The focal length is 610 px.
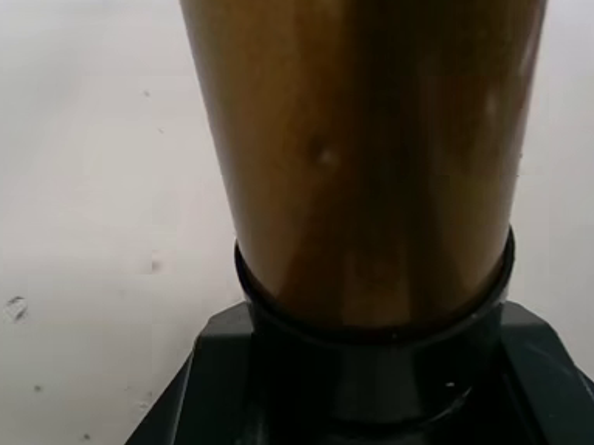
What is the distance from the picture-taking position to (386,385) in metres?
0.07

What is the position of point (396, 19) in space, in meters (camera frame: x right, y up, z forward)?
(0.007, 0.015, 0.045)

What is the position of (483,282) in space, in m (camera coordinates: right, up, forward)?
(0.019, -0.006, 0.062)

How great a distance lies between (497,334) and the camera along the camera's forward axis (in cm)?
7.0

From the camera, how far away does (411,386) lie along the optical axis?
65 mm

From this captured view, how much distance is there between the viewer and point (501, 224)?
6.0 cm

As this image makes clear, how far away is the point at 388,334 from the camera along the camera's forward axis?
0.06m

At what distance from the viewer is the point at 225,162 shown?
0.06 meters

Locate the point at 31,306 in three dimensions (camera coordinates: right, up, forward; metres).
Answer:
(-0.053, -0.017, 0.122)

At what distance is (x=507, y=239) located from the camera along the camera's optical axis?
0.214 ft

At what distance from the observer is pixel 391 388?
65 mm

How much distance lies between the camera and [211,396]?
6.8cm
